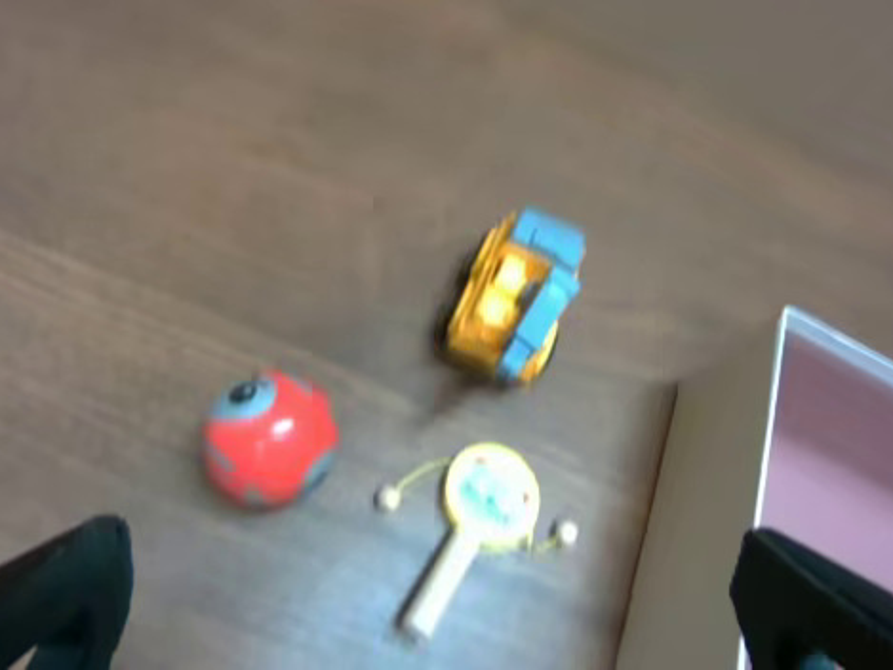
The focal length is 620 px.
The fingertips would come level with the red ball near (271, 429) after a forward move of 14.0 centimeters.
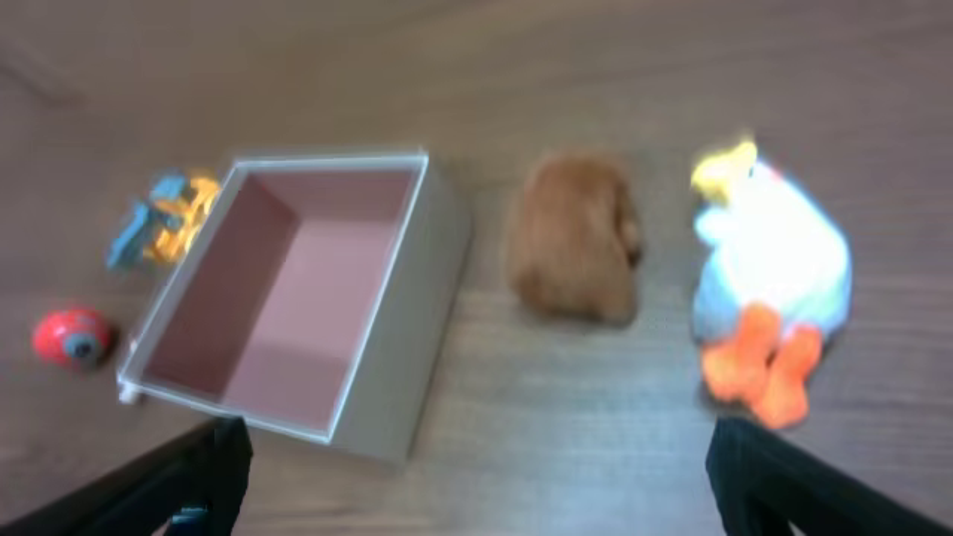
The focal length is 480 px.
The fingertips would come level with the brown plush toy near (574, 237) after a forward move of 19.4 centimeters.
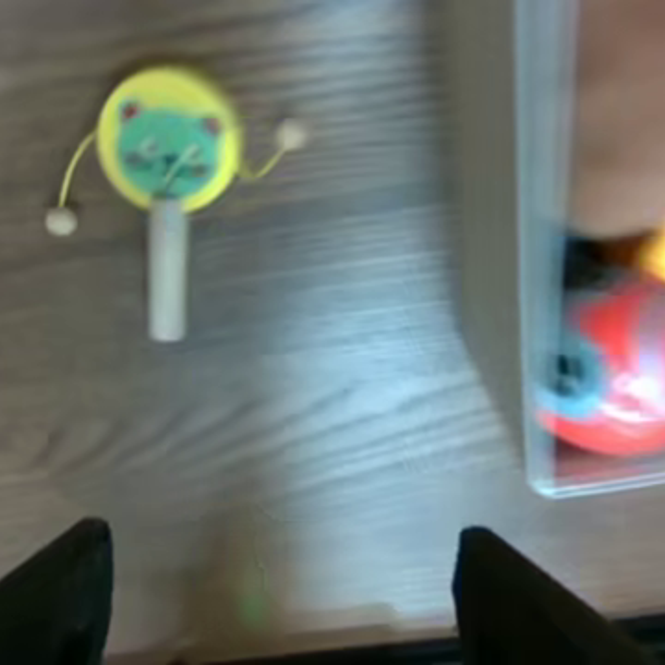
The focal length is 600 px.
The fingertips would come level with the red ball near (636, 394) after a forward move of 7.9 centimeters.
